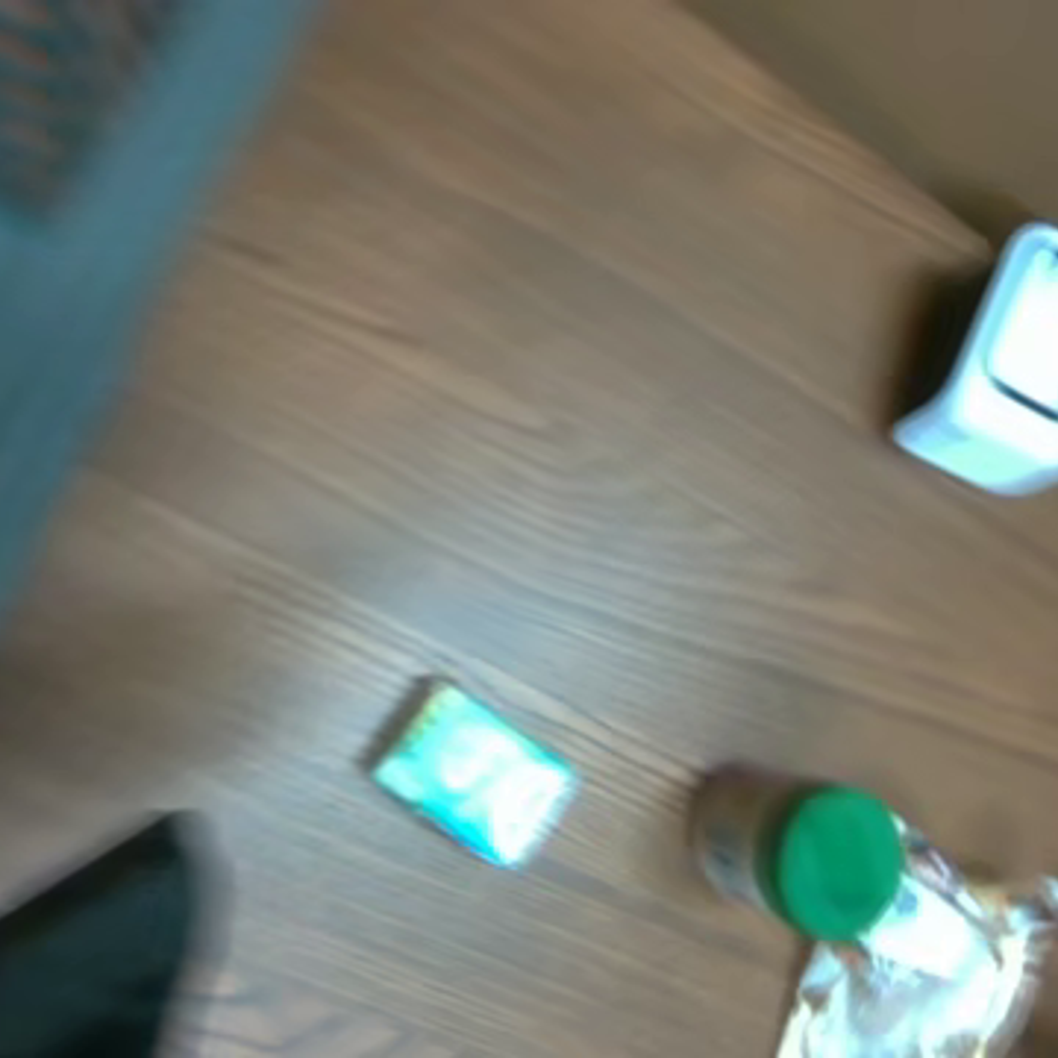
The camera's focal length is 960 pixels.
> Width across the green lid, please.
A) 2.7 inches B) 4.9 inches
A
> distance from camera to the white barcode scanner?
A) 11.5 inches B) 3.7 inches C) 20.1 inches D) 6.5 inches
C
> Estimate the true distance between the white barcode scanner at <1012, 421> and the green lid at <836, 853>.
A) 2.7 inches B) 9.9 inches C) 4.2 inches D) 6.4 inches
B
> distance camera the green lid
A) 23.7 inches B) 16.2 inches
B
